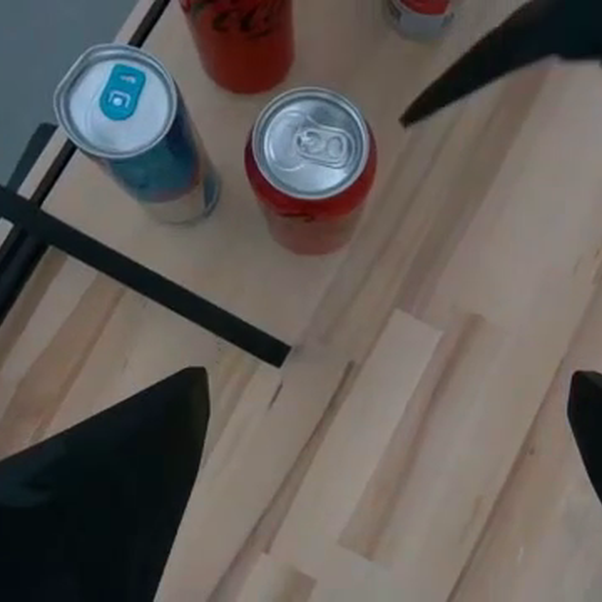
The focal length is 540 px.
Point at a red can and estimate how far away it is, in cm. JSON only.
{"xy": [241, 27], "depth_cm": 29.7}
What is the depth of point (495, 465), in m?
0.412
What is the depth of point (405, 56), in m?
0.388
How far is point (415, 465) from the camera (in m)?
0.407
